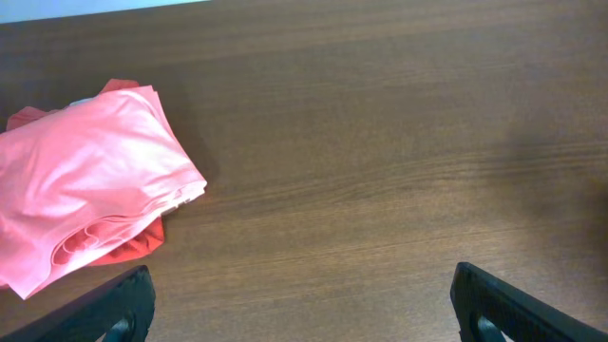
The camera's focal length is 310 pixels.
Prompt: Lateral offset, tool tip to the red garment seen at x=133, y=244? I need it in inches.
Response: Left by 7.6 in.

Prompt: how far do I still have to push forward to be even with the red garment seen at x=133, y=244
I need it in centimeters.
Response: 20.2 cm.

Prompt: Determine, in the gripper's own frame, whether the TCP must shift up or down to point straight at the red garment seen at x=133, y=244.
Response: Down.

